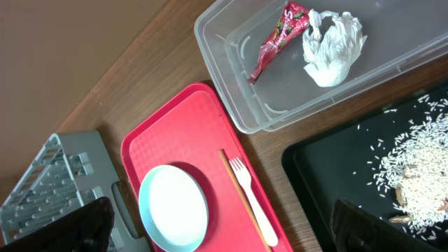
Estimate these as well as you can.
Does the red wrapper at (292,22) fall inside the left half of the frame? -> no
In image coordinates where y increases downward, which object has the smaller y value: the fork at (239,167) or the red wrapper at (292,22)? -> the red wrapper
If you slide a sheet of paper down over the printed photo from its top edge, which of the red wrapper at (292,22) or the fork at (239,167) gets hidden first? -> the red wrapper
